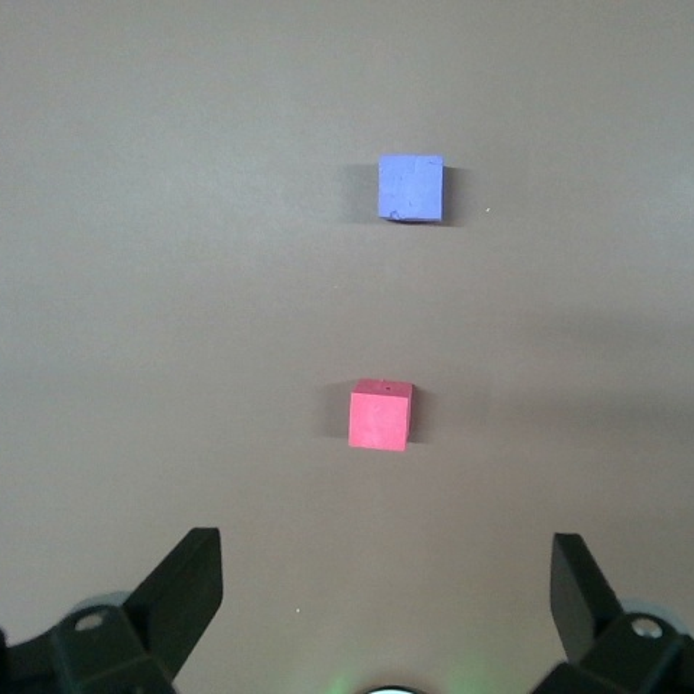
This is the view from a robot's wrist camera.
To drag a selection box from the center of the purple-blue cube @ (409, 177) to the center of the red-pink cube @ (380, 404) in top-origin pixel coordinates, would the y displacement be negative or positive?
positive
If objects were handed over in order from the top of the image to the bottom, which of the purple-blue cube @ (409, 177) or the red-pink cube @ (380, 404) would be handed over last?
the red-pink cube
